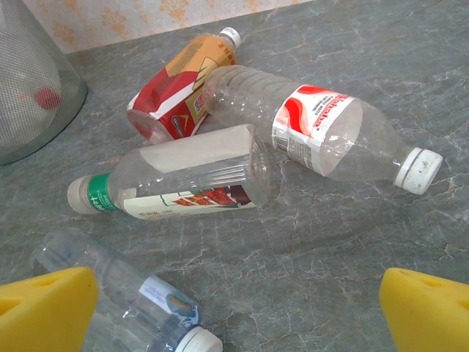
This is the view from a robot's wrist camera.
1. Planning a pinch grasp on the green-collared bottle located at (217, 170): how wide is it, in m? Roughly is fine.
0.06 meters.
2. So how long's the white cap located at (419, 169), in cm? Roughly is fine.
3 centimeters.
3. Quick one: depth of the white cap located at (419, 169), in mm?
192 millimeters.
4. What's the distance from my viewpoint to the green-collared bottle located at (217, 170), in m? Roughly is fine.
0.22 meters.
